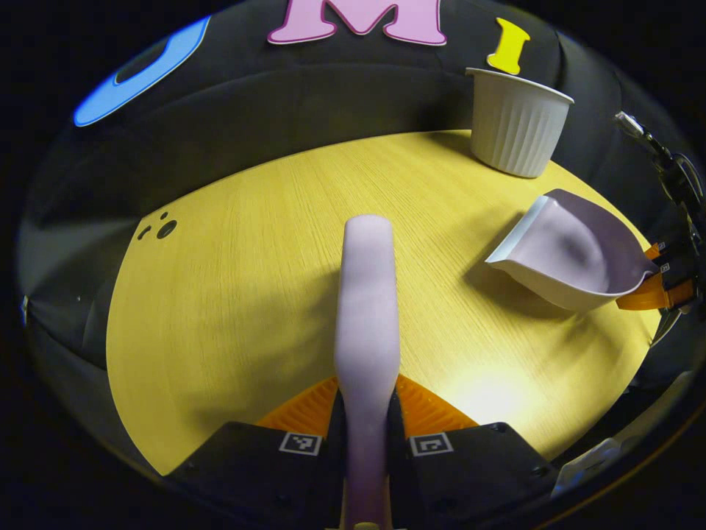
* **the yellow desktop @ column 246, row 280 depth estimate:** 22.6 centimetres
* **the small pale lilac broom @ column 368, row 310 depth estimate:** 11.1 centimetres
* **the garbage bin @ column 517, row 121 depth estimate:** 21.2 centimetres
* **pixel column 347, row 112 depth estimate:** 33.5 centimetres
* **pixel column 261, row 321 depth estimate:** 19.6 centimetres
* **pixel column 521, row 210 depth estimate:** 25.2 centimetres
